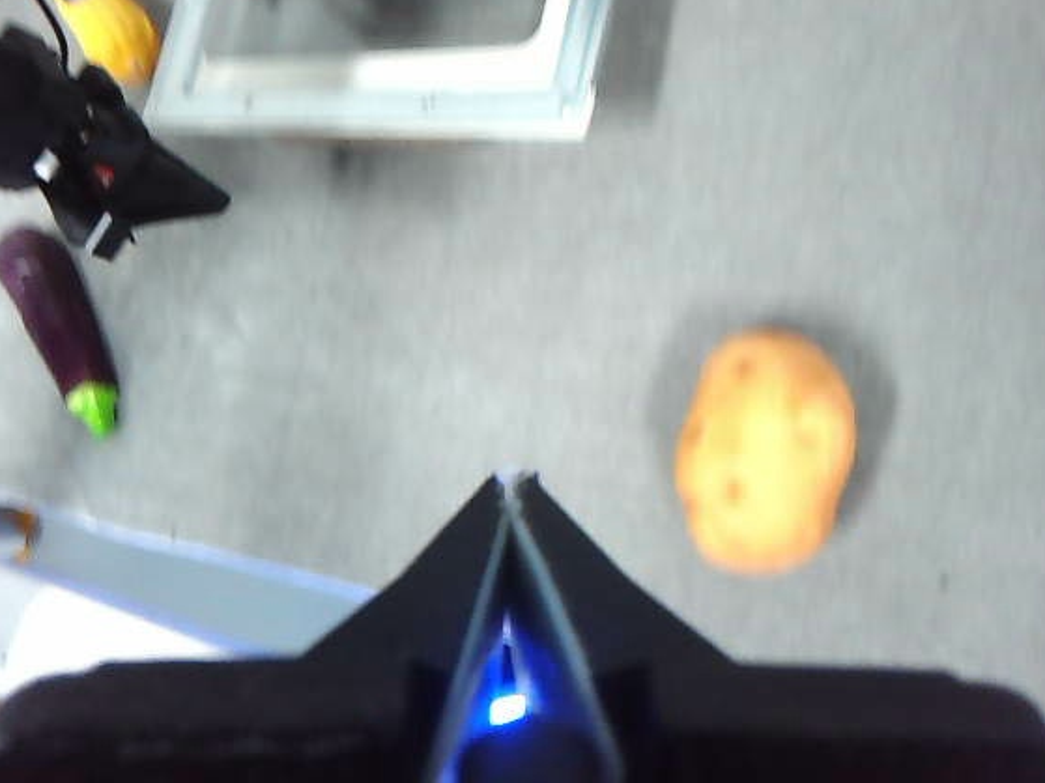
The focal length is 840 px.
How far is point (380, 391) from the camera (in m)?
0.458
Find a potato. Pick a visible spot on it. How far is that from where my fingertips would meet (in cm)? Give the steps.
Where the fingertips would meet: pixel (517, 494), depth ≈ 13.4 cm
Potato: pixel (769, 445), depth ≈ 31.3 cm
Forward = object depth - fingertip depth = 31.3 - 13.4 = 17.9 cm
Right of the fingertips ≈ 9.3 cm
Down from the fingertips ≈ 1.6 cm
Straight-line distance = √(forward² + right² + down²) = √(17.9² + 9.3² + 1.6²) = 20.2 cm
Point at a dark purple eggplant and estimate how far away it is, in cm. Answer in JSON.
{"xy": [58, 327], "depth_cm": 53.8}
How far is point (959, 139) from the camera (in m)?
0.347
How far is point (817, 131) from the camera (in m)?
0.374
